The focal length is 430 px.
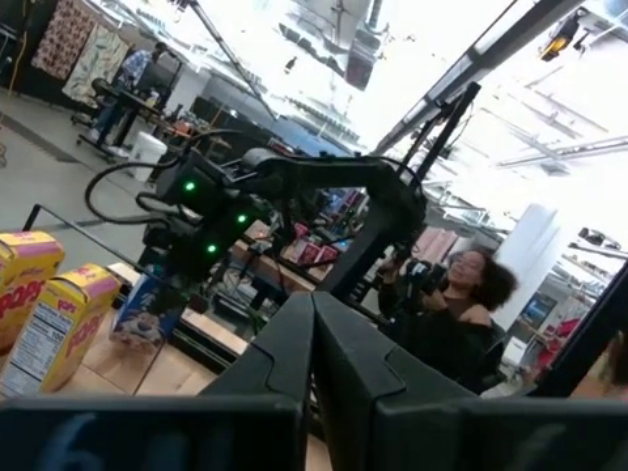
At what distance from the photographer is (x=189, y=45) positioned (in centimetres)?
501.7

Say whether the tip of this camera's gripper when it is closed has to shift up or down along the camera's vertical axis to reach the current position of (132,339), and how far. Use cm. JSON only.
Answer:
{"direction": "down", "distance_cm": 13.3}

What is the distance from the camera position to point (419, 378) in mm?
64

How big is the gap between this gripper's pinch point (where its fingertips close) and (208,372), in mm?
645

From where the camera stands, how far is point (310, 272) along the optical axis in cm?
189.9

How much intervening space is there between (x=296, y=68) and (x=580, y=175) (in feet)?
11.026

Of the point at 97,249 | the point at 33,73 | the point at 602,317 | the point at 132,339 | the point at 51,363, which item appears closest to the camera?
the point at 51,363

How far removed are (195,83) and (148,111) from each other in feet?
2.244

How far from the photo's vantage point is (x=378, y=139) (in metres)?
5.038

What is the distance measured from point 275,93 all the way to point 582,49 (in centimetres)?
306.6

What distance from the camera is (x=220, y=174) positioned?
1.741 feet

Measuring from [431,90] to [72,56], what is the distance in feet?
12.864

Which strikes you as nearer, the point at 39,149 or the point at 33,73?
the point at 39,149

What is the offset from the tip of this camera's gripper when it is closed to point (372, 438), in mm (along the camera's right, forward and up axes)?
(8, -48, -10)

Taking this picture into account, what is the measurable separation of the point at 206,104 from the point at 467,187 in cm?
329.8

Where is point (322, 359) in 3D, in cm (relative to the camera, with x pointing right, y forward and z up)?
(0.2, 8.7, -2.5)

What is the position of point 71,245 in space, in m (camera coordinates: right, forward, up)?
(-1.660, 2.748, -0.066)

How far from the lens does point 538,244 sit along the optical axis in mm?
4877

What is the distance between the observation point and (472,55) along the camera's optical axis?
2.566m

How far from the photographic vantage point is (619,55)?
3095 millimetres

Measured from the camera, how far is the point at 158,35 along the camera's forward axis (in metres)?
5.029

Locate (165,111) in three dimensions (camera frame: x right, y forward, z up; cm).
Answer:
(-185.2, 512.7, 154.1)

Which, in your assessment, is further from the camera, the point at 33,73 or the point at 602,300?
the point at 33,73

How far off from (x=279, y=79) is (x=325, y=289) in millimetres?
4776

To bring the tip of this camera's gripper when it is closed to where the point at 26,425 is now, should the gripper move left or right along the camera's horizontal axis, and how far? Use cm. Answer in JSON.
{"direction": "left", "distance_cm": 2.4}

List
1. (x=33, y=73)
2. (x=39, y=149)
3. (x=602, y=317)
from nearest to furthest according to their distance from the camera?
(x=602, y=317)
(x=39, y=149)
(x=33, y=73)

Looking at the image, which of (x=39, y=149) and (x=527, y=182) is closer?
(x=39, y=149)
